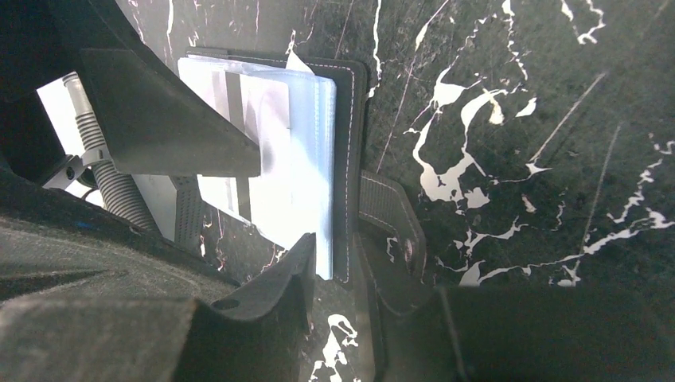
**The spot at pixel (321, 67) — depth? Don't use digits.**
fourteen centimetres

**How distant is the spot at pixel (247, 123) from the spot at pixel (147, 153)? Don't use digits.**
five centimetres

**how far away is the spot at pixel (284, 356) from the spot at pixel (79, 57)
Don't use digits.**
fifteen centimetres

**How far apart are the spot at pixel (321, 67) and the spot at pixel (213, 133) in real space, point to point? Don't use digits.**
six centimetres

**How far away does the spot at pixel (247, 123) sit from the point where this was shot? Don't use digits.**
eighteen centimetres

**what is distance of the spot at pixel (618, 33) to the camera
Don't use digits.**
seven centimetres

**Tell me the distance from the viewpoint to the spot at pixel (79, 57). Don't use digits.**
fourteen centimetres

**Say the depth of the spot at pixel (147, 153). Don't use digits.**
seventeen centimetres

